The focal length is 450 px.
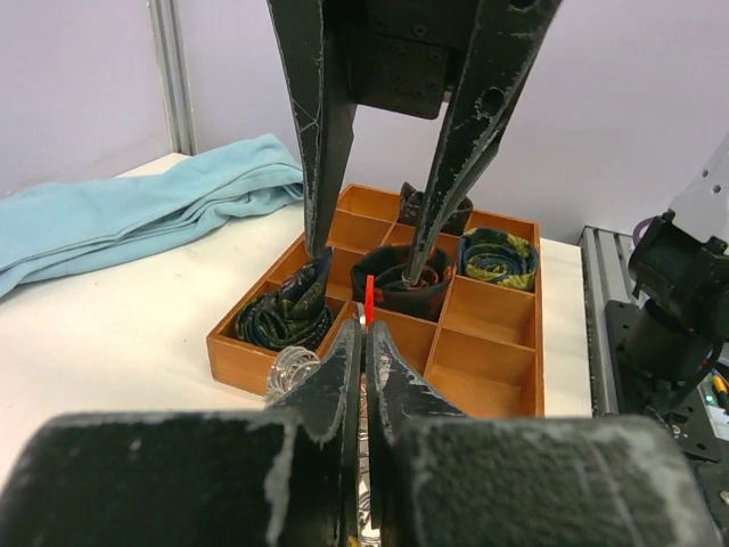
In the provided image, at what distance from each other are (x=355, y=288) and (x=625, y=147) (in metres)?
0.461

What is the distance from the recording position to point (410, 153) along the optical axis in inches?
27.73

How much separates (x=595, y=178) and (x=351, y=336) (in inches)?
24.77

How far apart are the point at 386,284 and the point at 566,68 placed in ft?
1.327

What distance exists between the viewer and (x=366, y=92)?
0.198 meters

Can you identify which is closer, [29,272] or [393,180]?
[29,272]

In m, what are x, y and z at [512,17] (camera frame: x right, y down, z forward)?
(0.040, -0.073, 0.125)

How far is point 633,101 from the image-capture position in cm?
57.7

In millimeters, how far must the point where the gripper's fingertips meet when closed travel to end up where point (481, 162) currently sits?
89

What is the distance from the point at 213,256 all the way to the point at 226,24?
42.1 centimetres

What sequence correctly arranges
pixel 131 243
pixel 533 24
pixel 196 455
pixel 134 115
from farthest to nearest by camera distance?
pixel 134 115
pixel 131 243
pixel 533 24
pixel 196 455

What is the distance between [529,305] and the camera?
0.434m

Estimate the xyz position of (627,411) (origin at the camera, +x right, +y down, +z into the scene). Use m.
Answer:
(0.215, 0.117, 0.370)

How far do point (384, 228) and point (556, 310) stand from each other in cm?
21.9

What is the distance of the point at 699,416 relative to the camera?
1.221 ft

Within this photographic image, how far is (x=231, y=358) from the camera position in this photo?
0.350 meters

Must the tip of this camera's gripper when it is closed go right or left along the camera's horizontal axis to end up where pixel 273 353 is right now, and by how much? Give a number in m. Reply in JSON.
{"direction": "left", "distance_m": 0.072}

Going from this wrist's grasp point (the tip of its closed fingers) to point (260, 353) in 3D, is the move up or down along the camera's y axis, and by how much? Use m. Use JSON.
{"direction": "down", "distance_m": 0.042}

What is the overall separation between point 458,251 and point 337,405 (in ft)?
1.313

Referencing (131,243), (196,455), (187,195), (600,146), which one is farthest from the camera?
(600,146)

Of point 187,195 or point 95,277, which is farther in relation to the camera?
point 187,195

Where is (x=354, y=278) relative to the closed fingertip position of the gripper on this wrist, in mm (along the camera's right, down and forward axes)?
(-12, -14, 245)

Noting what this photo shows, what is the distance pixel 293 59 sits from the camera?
152mm

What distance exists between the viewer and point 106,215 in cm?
50.9

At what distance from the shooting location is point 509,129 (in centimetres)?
64.1

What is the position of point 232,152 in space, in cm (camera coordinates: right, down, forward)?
(-20.1, -17.4, 64.2)

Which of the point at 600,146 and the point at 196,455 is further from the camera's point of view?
the point at 600,146
